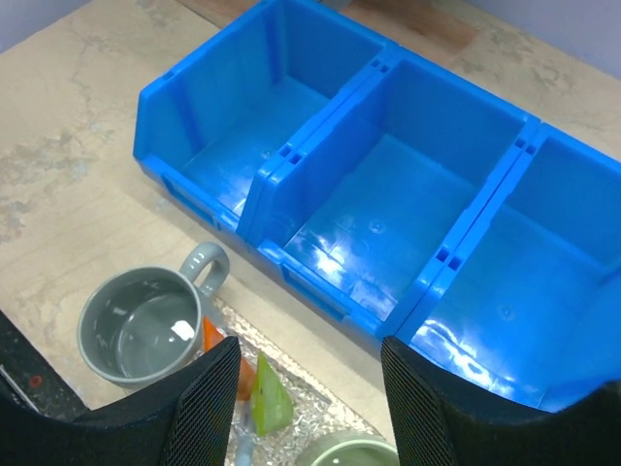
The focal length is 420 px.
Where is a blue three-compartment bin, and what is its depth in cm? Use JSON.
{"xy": [469, 237], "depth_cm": 32.2}
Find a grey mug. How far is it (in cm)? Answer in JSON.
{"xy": [146, 308], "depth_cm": 39.0}
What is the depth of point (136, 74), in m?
0.540
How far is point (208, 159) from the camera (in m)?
0.480
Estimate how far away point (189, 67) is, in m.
0.396
